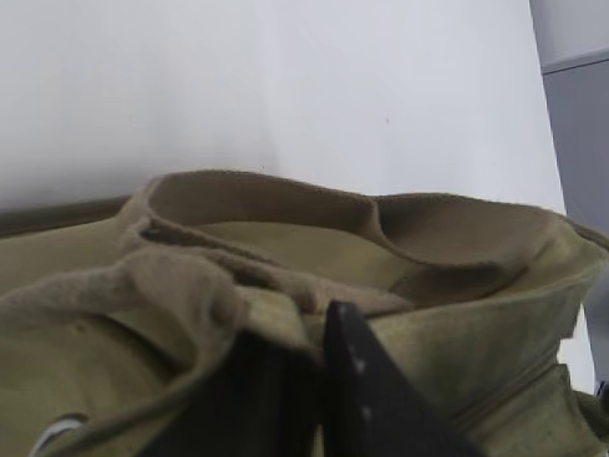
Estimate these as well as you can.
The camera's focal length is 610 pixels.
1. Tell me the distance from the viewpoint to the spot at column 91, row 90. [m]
0.301 m
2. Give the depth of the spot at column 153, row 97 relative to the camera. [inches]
12.8 in
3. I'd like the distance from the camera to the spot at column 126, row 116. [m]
0.315 m
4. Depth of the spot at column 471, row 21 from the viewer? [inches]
22.5 in
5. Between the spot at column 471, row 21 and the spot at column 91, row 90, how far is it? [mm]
399 mm
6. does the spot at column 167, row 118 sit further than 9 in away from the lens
yes
